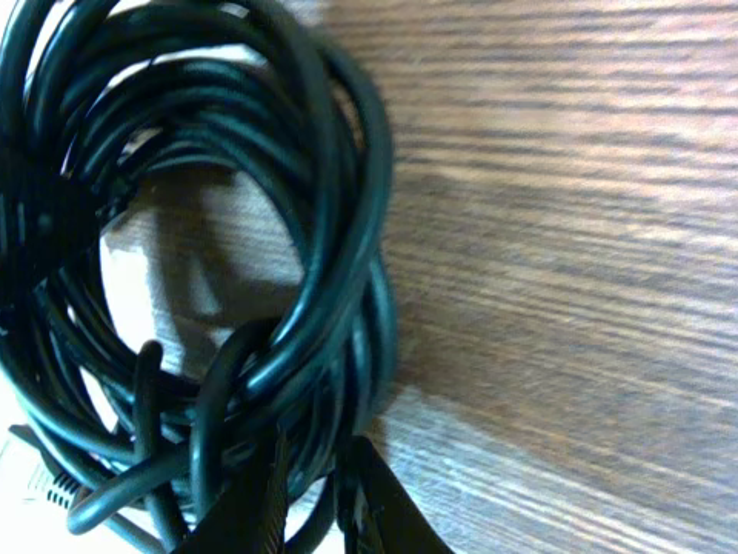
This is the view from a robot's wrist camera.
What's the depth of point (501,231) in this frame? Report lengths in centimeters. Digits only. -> 10.2
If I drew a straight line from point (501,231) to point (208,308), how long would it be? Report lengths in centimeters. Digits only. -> 8.0
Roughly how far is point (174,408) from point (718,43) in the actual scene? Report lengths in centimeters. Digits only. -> 12.5
